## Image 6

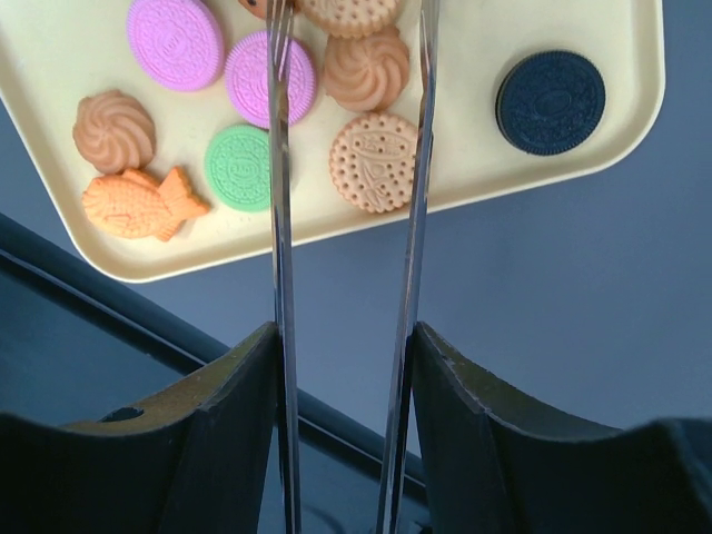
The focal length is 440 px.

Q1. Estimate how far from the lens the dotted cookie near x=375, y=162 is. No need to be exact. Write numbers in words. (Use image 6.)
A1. twenty-one centimetres

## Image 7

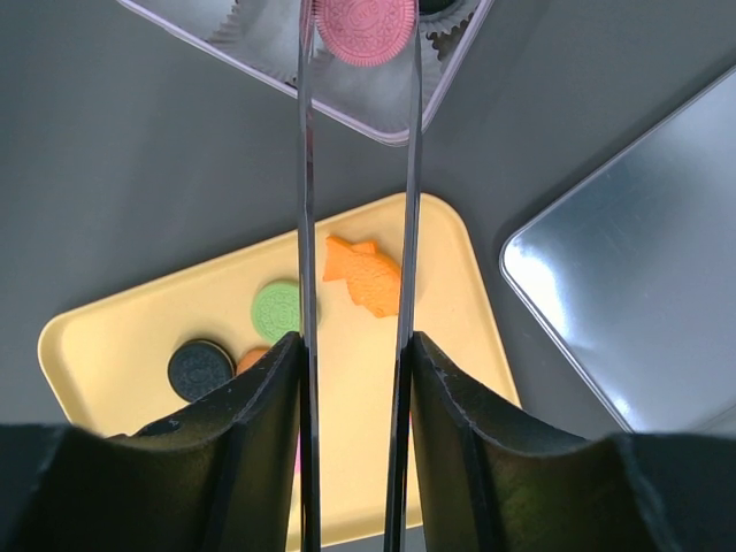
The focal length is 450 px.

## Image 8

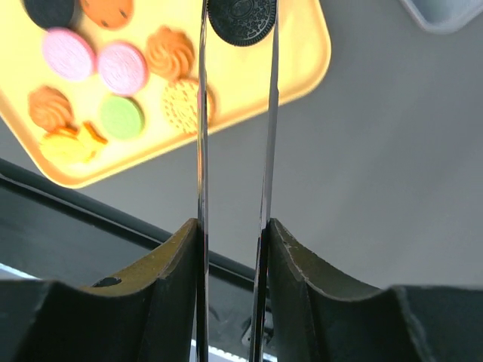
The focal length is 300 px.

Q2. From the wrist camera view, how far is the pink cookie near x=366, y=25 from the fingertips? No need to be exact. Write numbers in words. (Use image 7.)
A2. eleven centimetres

